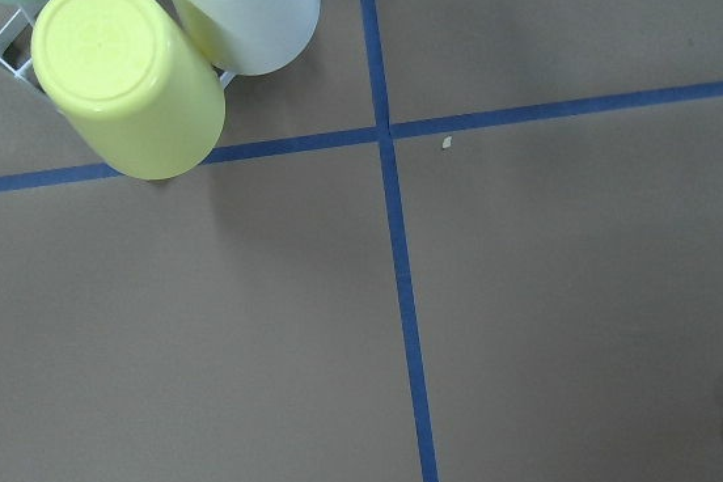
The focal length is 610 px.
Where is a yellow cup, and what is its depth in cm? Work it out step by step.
Location: (119, 68)
Edges: (72, 125), (181, 33)
Size in the image = sqrt((181 - 72)^2 + (125 - 33)^2) = 143 px
Actual size ≈ 5.9 cm
Depth = focal length * actual size / size in the image = 610 * 5.9 / 143 = 25.2 cm
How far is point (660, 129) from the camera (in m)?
0.393
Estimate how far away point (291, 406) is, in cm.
39.2
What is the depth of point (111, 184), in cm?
39.4
